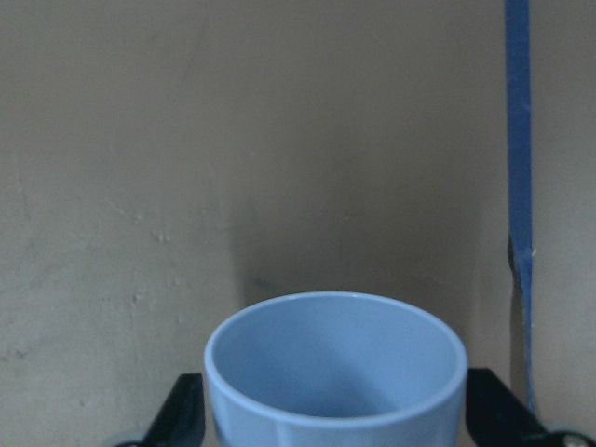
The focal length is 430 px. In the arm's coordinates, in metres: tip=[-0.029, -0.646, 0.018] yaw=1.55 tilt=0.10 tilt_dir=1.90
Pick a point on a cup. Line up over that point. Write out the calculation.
Cup: pixel (313, 368)
Going straight down, the gripper lands at: (332, 380)
Gap right in the image ≈ -0.006 m
Gap up in the image ≈ 0.002 m
Image right, in the arm's axes = (cos(yaw), sin(yaw)) = (cos(1.55), sin(1.55)) = (0.021, 1.000)
Image up, in the arm's axes = (-sin(yaw), cos(yaw)) = (-1.000, 0.021)
Move = gap right × image right + gap up × image up = -0.006 × (0.021, 1.000) + 0.002 × (-1.000, 0.021) = (-0.002, -0.006) m
Target = tip + move = (-0.029, -0.646) + (-0.002, -0.006) = (-0.031, -0.652) m
Distance to move = √((-0.002)² + (-0.006)²) = 0.006 m
Lined up to begin with (within 0.02 m)? 0.006 < 0.02, so yes
